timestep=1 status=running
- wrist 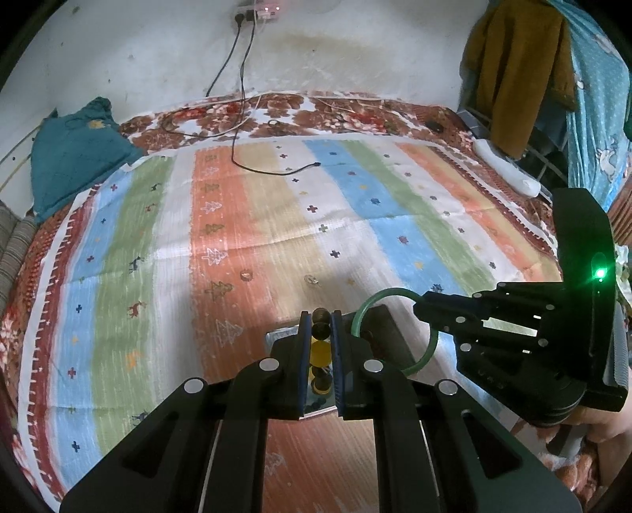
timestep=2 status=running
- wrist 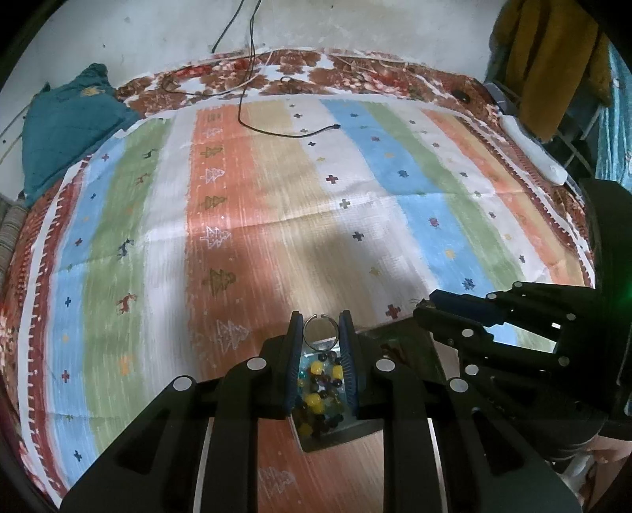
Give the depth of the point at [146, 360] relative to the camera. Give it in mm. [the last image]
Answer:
203 mm.
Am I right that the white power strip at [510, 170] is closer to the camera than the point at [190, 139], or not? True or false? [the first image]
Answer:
False.
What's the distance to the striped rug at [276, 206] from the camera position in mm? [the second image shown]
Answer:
341 mm.
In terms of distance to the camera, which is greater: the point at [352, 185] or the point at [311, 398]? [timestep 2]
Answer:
The point at [352, 185].
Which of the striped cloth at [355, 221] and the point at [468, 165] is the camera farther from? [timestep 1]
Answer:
The point at [468, 165].
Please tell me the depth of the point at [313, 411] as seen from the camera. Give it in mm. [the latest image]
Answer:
200 mm.
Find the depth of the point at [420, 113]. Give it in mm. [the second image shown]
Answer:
610 mm.
